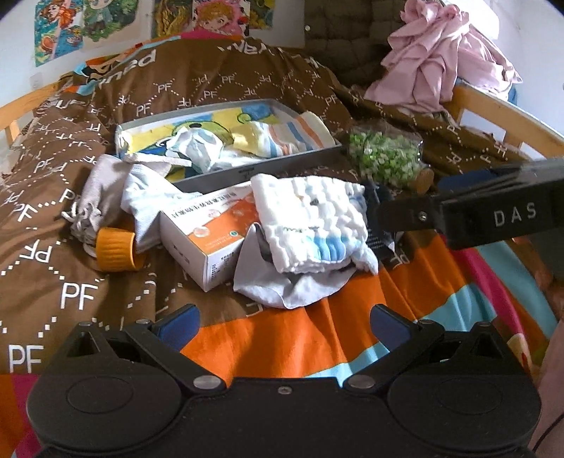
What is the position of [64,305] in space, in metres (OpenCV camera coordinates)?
(-0.175, 0.049, 0.150)

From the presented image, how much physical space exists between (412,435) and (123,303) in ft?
0.66

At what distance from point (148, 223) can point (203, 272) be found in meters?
0.07

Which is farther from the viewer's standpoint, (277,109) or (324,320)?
(277,109)

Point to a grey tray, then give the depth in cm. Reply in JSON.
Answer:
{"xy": [261, 166], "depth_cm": 35.4}

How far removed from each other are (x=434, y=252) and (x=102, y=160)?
0.43 metres

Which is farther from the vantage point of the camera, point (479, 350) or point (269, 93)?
point (269, 93)

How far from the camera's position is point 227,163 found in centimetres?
35.9

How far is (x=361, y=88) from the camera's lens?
0.71 m

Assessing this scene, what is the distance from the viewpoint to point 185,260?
0.22 metres

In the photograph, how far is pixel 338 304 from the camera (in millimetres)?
235

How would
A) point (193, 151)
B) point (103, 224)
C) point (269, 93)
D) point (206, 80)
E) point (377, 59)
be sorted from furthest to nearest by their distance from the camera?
point (377, 59) > point (269, 93) > point (206, 80) > point (193, 151) > point (103, 224)

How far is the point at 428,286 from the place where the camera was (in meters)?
0.25

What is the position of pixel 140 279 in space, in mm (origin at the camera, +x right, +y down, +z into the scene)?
(-119, 30, 194)

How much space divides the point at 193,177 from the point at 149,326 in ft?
0.82

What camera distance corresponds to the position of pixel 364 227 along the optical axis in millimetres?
260

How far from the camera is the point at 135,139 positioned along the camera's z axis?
41.5 cm

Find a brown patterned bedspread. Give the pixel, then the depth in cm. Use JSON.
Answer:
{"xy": [71, 247], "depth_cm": 19.8}

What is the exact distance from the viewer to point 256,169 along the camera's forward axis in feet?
1.16

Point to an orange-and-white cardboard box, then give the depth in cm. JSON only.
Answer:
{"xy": [204, 240], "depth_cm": 20.7}
